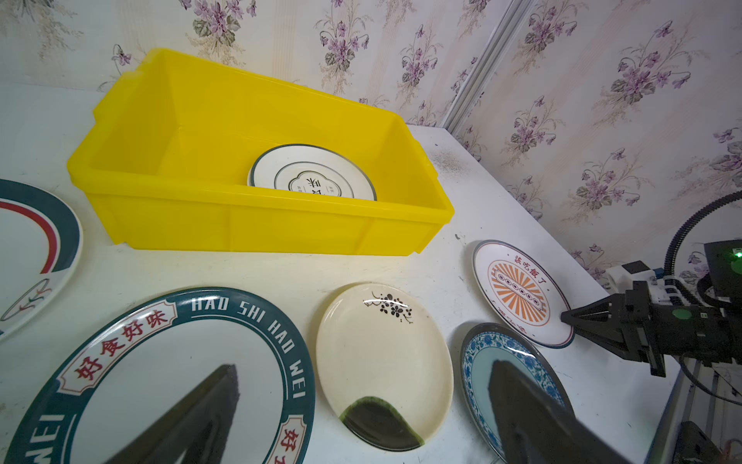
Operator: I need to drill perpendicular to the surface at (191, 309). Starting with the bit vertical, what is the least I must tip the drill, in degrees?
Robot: About 27°.
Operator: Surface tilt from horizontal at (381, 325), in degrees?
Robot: About 4°.
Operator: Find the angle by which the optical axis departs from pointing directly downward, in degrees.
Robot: About 48°.
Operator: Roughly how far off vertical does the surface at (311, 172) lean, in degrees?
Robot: About 82°.
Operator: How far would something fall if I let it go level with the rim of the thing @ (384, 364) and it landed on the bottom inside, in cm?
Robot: About 1.6 cm.
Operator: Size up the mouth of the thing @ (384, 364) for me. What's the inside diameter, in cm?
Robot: About 14.2 cm.
